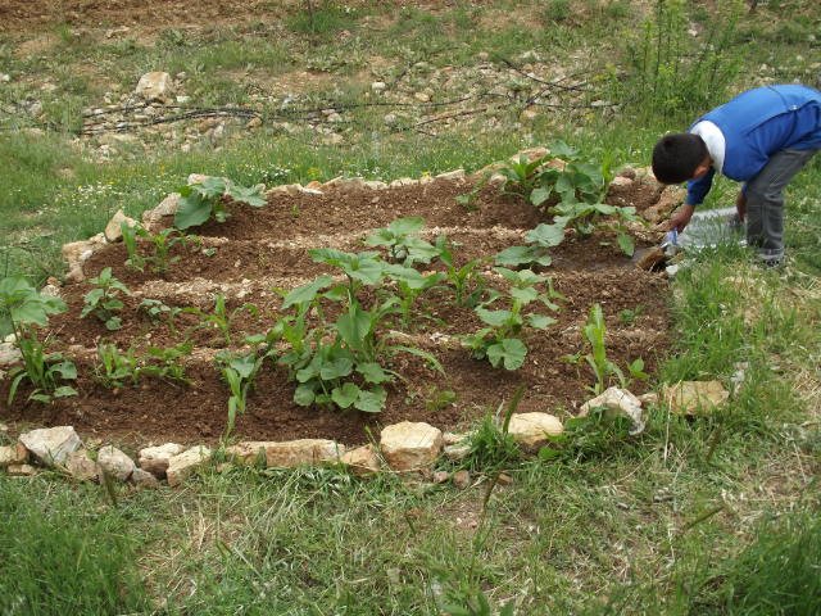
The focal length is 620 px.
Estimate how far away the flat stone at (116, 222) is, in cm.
434.4
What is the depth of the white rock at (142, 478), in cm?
254.9
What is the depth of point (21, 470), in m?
2.582
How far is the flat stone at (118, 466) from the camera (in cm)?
254.7
